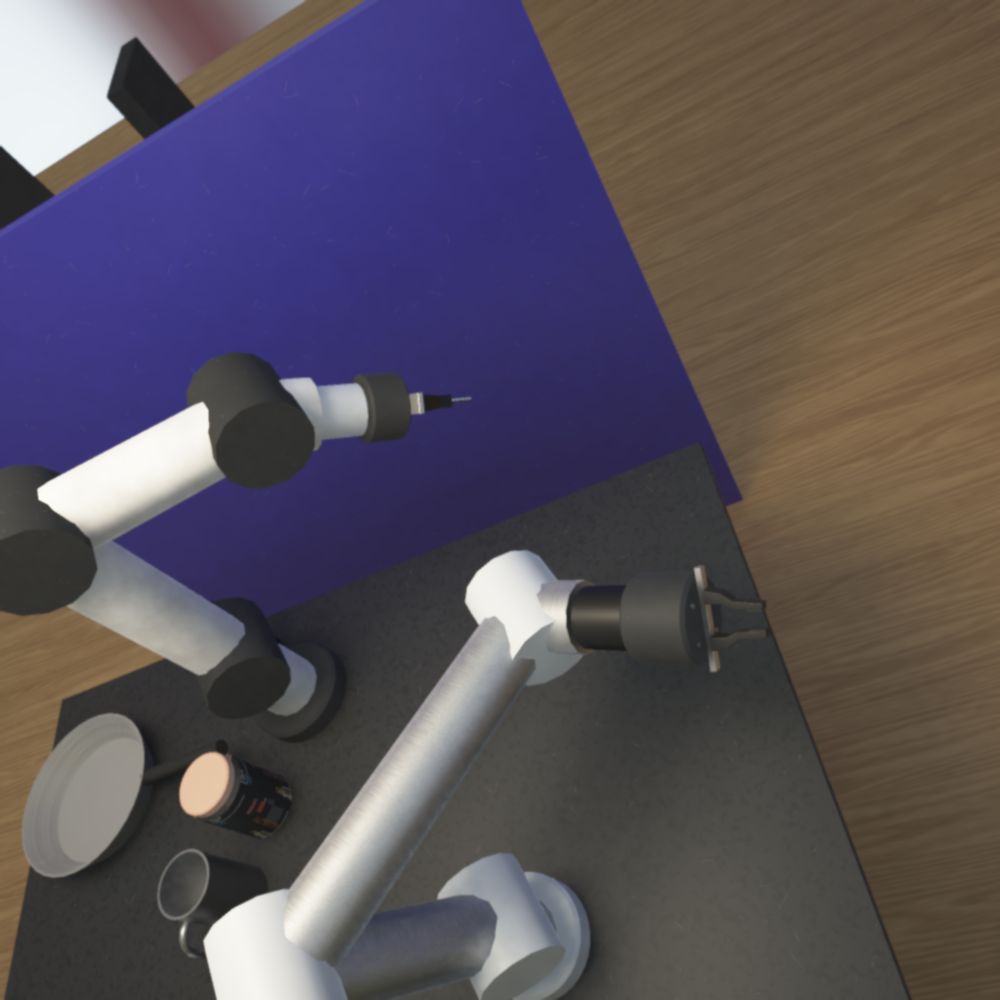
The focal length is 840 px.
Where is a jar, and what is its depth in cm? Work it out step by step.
Pixel: (235, 795)
Edges: (184, 775), (286, 816)
Apparent size = √((286 − 184)² + (816 − 775)²) = 110 px
Actual size ≈ 14.5 cm
Distance = focal length × actual size / apparent size = 840 × 14.5 / 110 = 110.7 cm
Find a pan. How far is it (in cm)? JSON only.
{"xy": [93, 794], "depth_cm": 131.8}
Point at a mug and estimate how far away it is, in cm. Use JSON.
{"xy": [217, 895], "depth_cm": 101.9}
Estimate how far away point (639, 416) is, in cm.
155.1
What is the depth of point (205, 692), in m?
1.053
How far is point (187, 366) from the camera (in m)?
1.315
